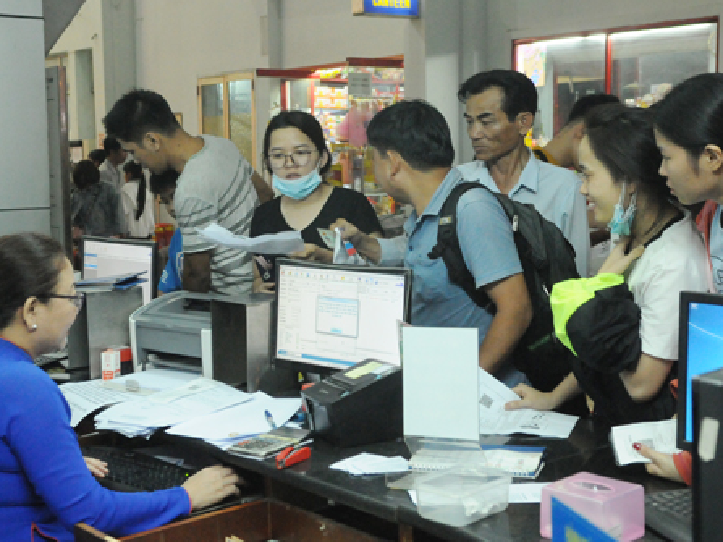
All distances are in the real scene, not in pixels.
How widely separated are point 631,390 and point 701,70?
3867 mm

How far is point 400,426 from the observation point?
7.24 feet

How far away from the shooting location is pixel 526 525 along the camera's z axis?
5.45ft

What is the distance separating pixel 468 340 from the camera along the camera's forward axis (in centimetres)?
194

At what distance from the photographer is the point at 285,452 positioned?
206 cm

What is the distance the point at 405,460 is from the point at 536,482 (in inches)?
12.2

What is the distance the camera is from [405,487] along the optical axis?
187cm

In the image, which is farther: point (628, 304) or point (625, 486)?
point (628, 304)

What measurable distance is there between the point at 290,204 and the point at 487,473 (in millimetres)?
1903

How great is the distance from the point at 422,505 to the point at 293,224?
73.2 inches

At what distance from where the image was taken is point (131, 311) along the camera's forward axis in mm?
3202

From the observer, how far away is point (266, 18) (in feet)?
30.8

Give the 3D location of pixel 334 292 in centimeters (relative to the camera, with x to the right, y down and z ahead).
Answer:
(-8, 6, 254)

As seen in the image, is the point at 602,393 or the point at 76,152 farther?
the point at 76,152

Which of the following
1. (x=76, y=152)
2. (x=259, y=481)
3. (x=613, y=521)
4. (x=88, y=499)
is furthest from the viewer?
(x=76, y=152)

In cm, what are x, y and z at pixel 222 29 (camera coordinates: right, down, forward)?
(-153, -265, 1002)

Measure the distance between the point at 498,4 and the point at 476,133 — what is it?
3339 mm

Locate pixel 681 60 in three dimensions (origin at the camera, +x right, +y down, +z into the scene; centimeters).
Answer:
(190, -125, 543)

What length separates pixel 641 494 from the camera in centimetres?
158

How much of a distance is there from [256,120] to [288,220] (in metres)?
5.68

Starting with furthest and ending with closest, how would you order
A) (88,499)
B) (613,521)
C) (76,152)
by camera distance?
(76,152), (88,499), (613,521)

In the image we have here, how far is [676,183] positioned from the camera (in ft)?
6.39

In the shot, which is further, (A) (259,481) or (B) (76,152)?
(B) (76,152)
